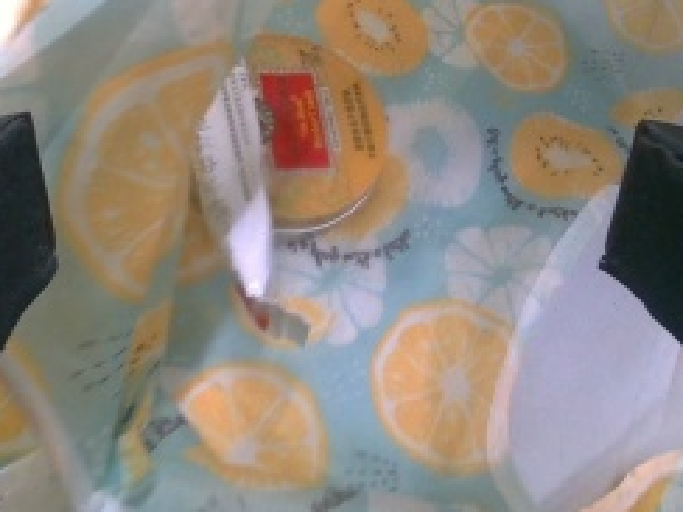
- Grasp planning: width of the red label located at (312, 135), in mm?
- 16 mm
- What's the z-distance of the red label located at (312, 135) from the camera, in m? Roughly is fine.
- 0.20 m
